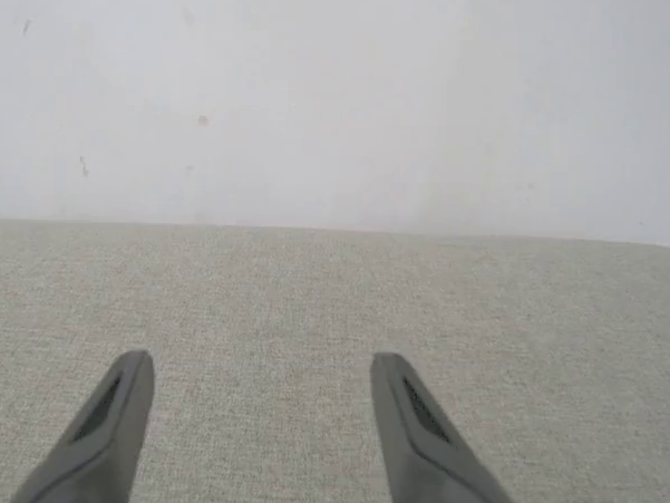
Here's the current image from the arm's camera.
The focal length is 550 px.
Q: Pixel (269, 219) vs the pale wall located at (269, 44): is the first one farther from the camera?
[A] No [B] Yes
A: B
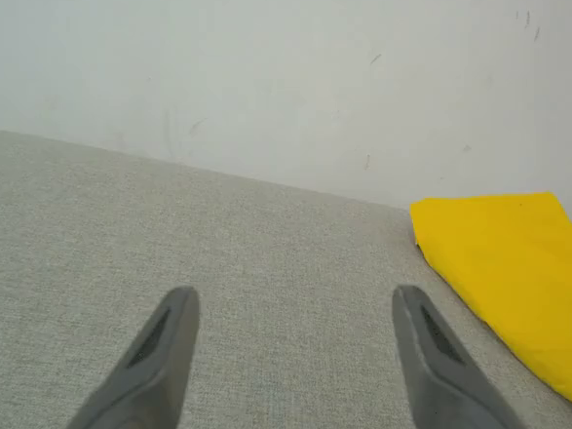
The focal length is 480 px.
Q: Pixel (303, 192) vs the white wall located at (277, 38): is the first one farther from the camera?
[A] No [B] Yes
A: A
